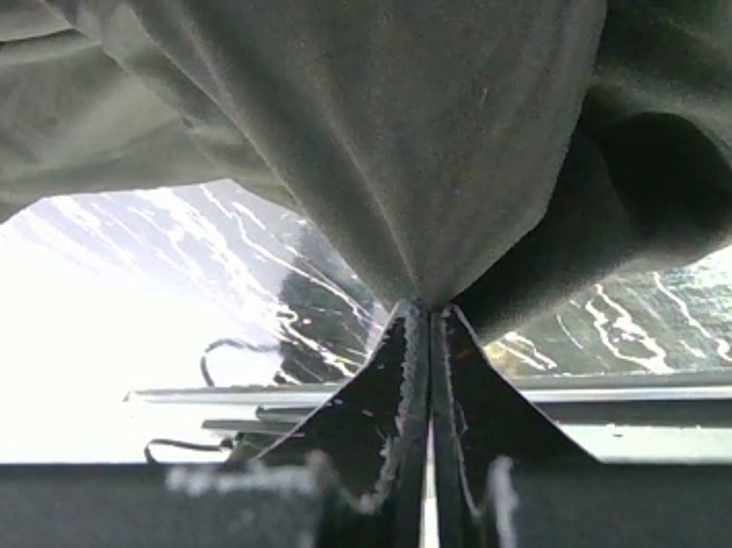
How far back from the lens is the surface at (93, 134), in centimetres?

32.8 cm.

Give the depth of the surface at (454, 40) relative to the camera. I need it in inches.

It's 6.6 in away.

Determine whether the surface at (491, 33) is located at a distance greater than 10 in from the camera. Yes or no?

no

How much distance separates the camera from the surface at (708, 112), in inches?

Looks like 6.3 in.

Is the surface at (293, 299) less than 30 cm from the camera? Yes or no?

no

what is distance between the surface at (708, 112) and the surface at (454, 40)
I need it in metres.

I get 0.055 m.

